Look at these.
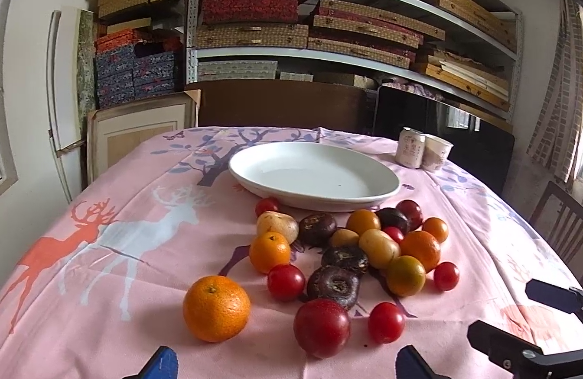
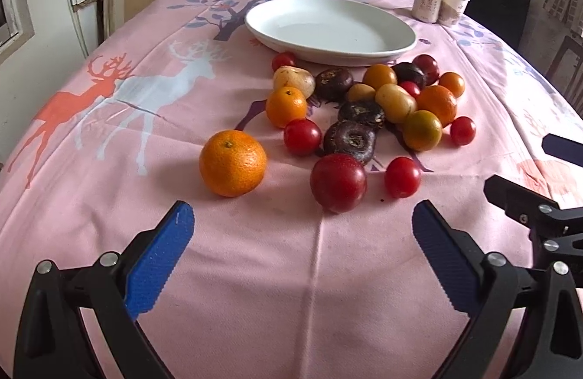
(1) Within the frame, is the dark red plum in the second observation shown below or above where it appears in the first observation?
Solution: Above.
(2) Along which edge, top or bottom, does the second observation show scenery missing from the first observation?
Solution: Bottom.
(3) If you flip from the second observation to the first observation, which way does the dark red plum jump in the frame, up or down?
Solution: Down.
